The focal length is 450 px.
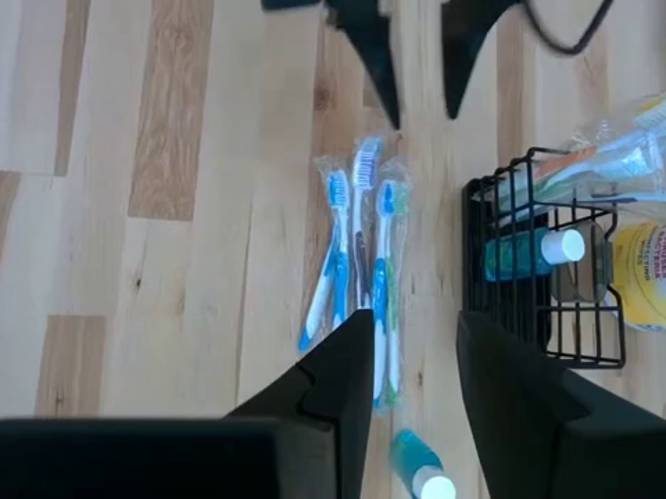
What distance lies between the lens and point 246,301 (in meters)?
0.356

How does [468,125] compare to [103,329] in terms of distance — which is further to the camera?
[468,125]

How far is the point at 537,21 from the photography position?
0.442 m

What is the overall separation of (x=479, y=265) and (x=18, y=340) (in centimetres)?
34.8

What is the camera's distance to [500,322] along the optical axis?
1.212 feet

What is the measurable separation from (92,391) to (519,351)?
332 mm

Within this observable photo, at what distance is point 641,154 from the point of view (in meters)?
0.207

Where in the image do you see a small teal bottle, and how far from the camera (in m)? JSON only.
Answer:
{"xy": [522, 254], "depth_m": 0.331}

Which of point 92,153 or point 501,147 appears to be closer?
point 92,153

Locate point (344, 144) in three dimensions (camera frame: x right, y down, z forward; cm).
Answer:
(1.1, -9.0, 38.8)

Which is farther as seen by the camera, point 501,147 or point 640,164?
point 501,147

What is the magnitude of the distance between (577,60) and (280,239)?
0.358 metres

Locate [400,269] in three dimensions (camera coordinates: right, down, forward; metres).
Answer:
(0.057, 0.017, 0.378)

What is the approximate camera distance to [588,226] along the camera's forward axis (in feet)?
1.038

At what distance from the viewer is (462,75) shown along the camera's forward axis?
0.276m

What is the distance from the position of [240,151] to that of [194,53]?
0.089m

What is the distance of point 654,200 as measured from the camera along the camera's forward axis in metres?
0.267

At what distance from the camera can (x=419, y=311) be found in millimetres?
378
